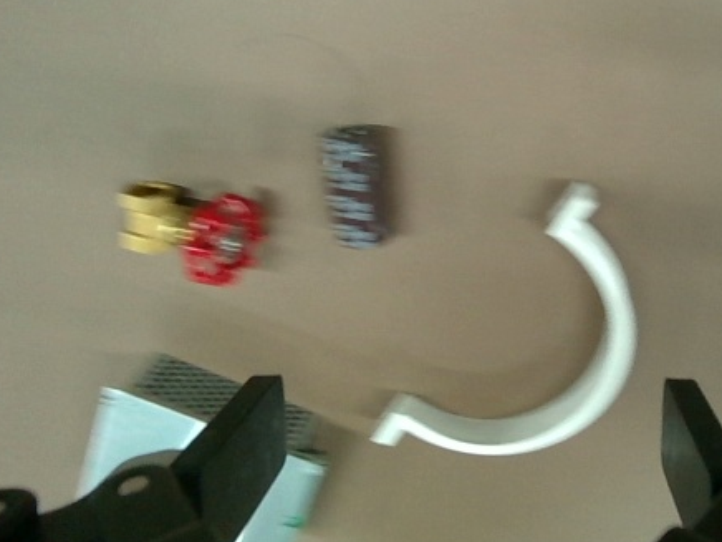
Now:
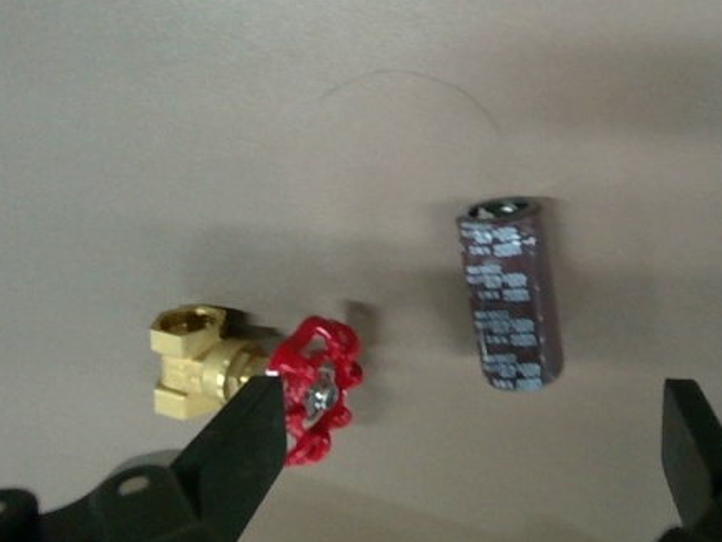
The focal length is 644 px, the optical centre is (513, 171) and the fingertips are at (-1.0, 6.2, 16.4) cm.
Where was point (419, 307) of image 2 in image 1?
[303, 193]
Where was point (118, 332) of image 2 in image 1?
[95, 187]
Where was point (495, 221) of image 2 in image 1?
[343, 139]
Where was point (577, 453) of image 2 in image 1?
[403, 297]
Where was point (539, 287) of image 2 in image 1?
[373, 183]
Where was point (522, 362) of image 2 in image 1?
[356, 229]
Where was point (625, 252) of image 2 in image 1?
[439, 166]
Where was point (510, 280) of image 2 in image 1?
[350, 177]
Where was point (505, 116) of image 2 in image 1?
[366, 73]
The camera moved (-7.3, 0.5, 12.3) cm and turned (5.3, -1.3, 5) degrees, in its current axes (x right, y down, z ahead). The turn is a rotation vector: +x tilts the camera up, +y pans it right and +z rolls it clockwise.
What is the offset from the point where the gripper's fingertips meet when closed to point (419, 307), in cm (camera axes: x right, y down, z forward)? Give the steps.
In image 1: (303, 193)
Lens distortion: small
Corrected for the turn = (303, 193) rotated by (-5.3, 1.3, -5) degrees = (323, 270)
Parallax in x = 323 - 419 = -96 px
Pixels from centre = 323 - 513 = -190 px
Depth = (focal length * move right - pixels from centre * move ahead) / parallax = (644 * (-7.3) - (-190) * 12.3) / (-96) = (-4701.2 - (-2337)) / (-96) = -2364.2 / (-96) = 24.6 cm
Right of the camera = (x - centre x) * depth / focal length = (419 - 513) * 24.6 / 644 = -3.6 cm
Down from the camera = (y - centre y) * depth / focal length = (307 - 171) * 24.6 / 644 = 5.2 cm
Offset = (right, down, depth) - fingertips = (-3.6, 5.2, 24.6) - (-1.0, 6.2, 16.4) = (-2.6, -1.0, 8.2) cm
Would the fingertips close on that exact spot? no
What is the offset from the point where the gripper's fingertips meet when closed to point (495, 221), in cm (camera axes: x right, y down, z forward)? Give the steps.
In image 1: (343, 139)
Lens distortion: small
Corrected for the turn = (343, 139) rotated by (-5.3, 1.3, -5) degrees = (359, 213)
Parallax in x = 359 - 495 = -136 px
Pixels from centre = 359 - 513 = -154 px
Depth = (focal length * move right - pixels from centre * move ahead) / parallax = (644 * (-7.3) - (-154) * 12.3) / (-136) = (-4701.2 - (-1894.2)) / (-136) = -2807 / (-136) = 20.6 cm
Right of the camera = (x - centre x) * depth / focal length = (495 - 513) * 20.6 / 644 = -0.6 cm
Down from the camera = (y - centre y) * depth / focal length = (221 - 171) * 20.6 / 644 = 1.6 cm
Offset = (right, down, depth) - fingertips = (-0.6, 1.6, 20.6) - (-1.0, 6.2, 16.4) = (0.4, -4.6, 4.2) cm
Would the fingertips close on that exact spot? no
